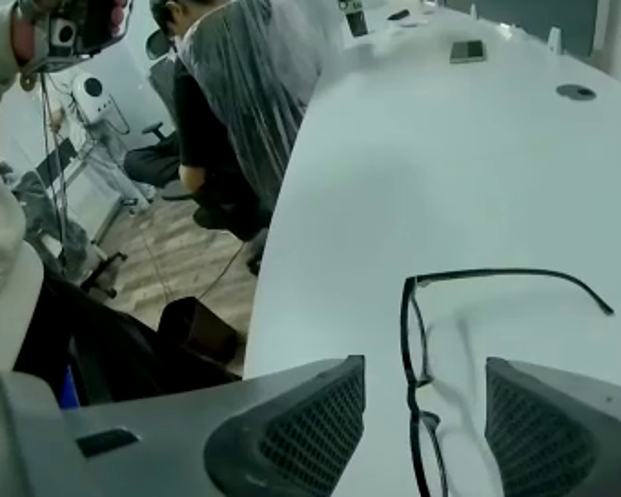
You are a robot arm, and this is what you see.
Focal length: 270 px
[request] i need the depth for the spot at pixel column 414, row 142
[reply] About 33.2 cm.
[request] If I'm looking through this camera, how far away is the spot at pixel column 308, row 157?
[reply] I'd say 42.3 cm.
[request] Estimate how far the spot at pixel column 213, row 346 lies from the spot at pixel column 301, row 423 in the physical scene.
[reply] My estimate is 118.7 cm.
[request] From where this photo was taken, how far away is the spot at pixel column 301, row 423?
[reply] 8.1 cm or so.
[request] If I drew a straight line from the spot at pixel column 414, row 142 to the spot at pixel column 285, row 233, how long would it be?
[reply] I'd say 20.6 cm.
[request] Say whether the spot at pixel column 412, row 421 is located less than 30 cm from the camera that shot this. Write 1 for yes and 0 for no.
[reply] 1
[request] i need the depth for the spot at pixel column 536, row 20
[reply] It's about 36.1 cm away.
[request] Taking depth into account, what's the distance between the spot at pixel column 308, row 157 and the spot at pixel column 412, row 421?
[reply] Around 37.3 cm, point to point.
